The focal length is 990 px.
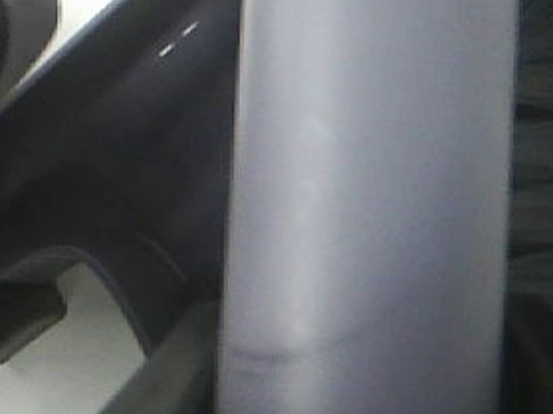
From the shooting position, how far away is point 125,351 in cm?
20.2

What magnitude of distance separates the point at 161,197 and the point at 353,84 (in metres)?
0.099

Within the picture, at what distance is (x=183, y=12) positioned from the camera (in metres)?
0.182

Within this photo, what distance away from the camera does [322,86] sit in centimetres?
8.8

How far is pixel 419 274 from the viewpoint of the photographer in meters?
0.090

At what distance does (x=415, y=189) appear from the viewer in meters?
0.089

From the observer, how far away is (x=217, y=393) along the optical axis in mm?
100

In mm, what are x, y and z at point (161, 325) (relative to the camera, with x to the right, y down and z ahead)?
(-18, 19, 165)

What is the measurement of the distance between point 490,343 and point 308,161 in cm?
2.6

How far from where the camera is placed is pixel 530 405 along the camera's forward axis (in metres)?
0.096

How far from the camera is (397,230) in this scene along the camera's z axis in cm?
8.9

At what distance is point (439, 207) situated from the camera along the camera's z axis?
0.295 feet

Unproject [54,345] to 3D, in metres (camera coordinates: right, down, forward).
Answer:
(-0.044, 0.027, 0.208)

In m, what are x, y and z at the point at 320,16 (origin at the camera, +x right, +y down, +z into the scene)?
(0.004, -0.017, 0.088)

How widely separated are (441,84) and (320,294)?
0.022 meters
